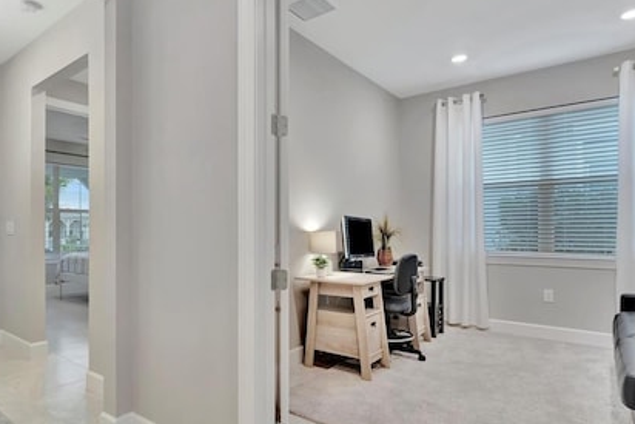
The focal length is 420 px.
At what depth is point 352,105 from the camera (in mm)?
4384

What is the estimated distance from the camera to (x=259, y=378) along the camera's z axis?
1593 millimetres

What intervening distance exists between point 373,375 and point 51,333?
3.46m

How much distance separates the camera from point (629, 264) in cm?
414

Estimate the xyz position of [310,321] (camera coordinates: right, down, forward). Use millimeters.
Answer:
(-82, 887, 3362)

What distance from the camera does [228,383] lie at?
1.67 meters

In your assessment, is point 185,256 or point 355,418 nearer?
point 185,256

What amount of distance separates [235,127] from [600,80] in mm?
4206

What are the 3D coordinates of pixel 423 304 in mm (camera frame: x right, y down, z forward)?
(993, 917, 4276)

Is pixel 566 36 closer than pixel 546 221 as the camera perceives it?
Yes

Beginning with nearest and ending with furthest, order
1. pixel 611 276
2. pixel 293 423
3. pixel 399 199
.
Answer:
pixel 293 423
pixel 611 276
pixel 399 199

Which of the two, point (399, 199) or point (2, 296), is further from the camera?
point (399, 199)

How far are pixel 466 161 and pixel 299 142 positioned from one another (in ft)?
7.45

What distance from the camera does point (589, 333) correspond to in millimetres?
4421

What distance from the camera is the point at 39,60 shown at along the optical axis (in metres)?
3.16

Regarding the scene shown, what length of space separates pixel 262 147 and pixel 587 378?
321 cm

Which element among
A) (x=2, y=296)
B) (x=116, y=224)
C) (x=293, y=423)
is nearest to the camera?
(x=116, y=224)

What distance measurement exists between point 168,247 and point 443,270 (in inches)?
149

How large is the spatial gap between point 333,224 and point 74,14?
273 cm

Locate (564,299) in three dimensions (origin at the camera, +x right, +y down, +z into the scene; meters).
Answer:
(2.41, 0.89, 4.56)

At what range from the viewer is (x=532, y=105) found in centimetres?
479

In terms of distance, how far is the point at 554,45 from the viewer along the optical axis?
4147mm

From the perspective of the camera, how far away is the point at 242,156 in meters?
1.64
